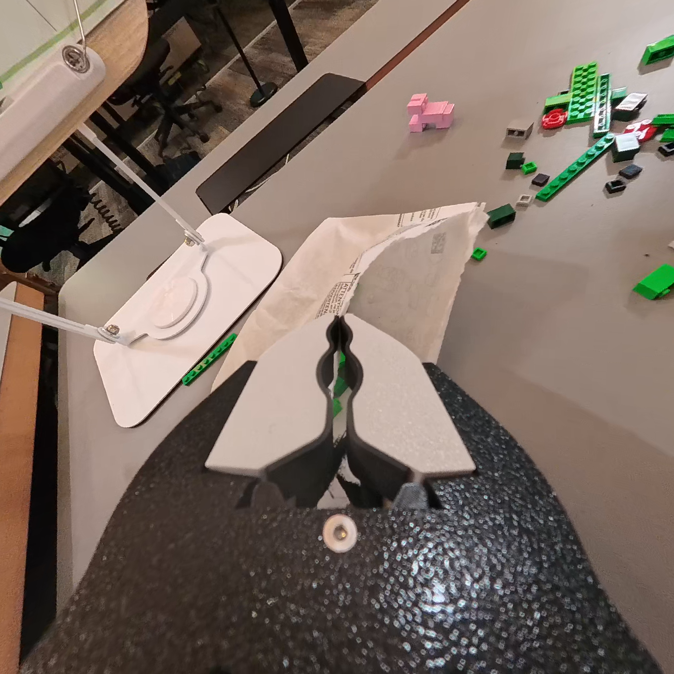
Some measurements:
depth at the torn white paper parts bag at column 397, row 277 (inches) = 5.6
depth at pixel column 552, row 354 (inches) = 6.3
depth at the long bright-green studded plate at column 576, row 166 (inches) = 7.7
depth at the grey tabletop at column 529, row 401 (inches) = 6.1
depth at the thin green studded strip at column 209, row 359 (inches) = 10.1
